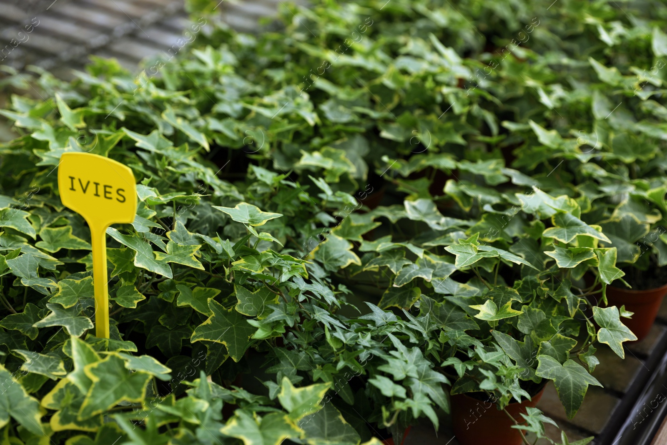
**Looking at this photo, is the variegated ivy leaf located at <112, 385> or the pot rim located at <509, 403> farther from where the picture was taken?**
the pot rim

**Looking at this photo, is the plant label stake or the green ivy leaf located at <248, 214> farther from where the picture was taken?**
the green ivy leaf

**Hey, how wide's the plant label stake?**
about 5.1 centimeters

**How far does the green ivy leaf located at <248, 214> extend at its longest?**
about 5.9 centimeters

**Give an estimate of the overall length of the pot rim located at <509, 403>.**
about 7.8 centimeters

